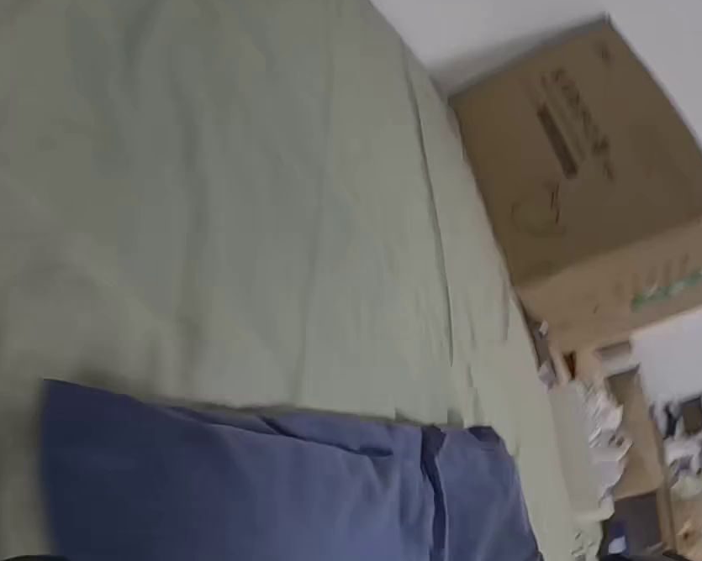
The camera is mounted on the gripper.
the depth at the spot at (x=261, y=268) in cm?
26.2 cm
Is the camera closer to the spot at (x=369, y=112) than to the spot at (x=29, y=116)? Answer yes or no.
no
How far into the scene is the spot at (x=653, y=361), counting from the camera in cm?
266.0 cm
